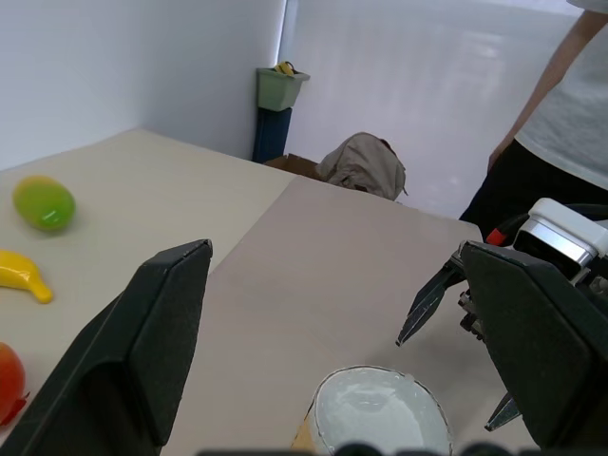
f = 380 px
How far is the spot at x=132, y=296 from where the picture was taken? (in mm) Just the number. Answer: 69
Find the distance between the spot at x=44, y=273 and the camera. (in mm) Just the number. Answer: 394
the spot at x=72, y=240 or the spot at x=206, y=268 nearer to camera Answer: spot at x=206, y=268
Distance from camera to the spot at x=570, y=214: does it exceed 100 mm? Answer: Yes
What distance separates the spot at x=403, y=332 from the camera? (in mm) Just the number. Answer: 241
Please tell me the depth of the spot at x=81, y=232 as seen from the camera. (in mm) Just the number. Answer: 469
